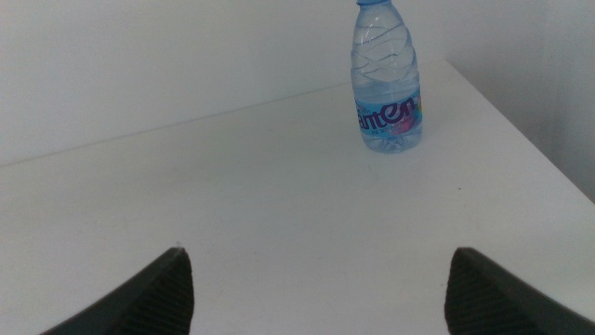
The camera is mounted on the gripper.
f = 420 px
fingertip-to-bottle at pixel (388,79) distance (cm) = 31.1
